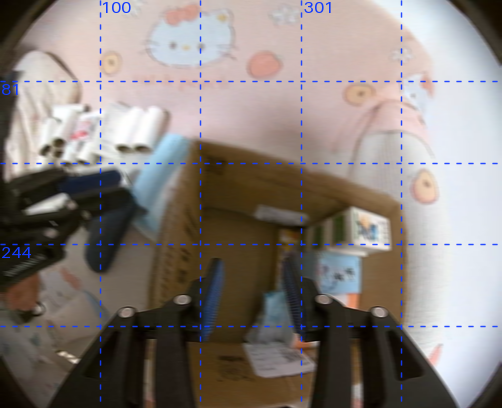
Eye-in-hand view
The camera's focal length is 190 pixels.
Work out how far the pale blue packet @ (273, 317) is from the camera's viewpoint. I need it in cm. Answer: 25.3 cm
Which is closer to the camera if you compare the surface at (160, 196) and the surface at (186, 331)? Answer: the surface at (186, 331)
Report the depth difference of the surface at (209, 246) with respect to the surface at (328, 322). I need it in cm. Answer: 23.2 cm
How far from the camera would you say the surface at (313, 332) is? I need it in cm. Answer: 5.9 cm
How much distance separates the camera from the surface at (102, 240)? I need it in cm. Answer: 24.5 cm
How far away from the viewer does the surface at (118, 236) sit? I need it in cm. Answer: 25.8 cm
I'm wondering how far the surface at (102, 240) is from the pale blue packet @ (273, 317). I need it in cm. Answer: 29.6 cm
